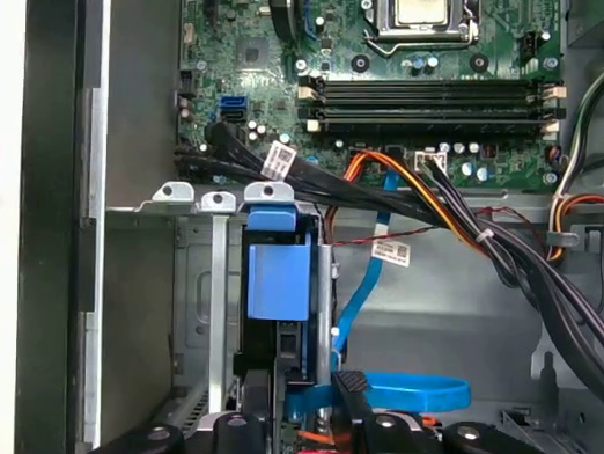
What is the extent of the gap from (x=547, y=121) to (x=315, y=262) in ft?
0.619

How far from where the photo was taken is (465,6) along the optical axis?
0.975ft

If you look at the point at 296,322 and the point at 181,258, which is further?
the point at 181,258

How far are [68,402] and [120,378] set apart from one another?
0.066 metres

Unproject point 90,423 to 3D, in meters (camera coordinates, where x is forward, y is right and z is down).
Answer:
(0.155, -0.073, 0.068)

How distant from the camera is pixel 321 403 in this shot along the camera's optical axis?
16.1cm

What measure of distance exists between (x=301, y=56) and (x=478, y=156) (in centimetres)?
13.2

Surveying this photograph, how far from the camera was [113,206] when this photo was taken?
0.547ft

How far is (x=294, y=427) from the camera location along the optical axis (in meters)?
0.162

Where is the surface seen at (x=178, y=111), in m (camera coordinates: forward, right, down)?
(0.298, -0.082, -0.077)

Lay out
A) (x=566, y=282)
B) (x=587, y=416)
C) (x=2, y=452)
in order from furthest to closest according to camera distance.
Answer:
(x=2, y=452)
(x=587, y=416)
(x=566, y=282)

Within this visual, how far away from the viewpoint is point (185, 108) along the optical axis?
30.0 centimetres

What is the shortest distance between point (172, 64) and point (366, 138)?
134 millimetres

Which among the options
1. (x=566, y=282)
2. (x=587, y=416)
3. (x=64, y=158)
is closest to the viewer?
(x=64, y=158)

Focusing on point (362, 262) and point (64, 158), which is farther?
point (362, 262)

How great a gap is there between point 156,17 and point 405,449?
0.822 ft

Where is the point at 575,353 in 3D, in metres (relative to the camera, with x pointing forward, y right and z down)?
(0.196, 0.113, 0.052)

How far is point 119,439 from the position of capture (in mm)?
101

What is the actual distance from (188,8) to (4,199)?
0.198 m

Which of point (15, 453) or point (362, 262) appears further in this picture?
point (362, 262)

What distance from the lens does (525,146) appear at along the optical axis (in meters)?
0.300

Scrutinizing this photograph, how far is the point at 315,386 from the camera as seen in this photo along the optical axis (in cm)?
16.5

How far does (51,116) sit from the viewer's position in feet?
0.484
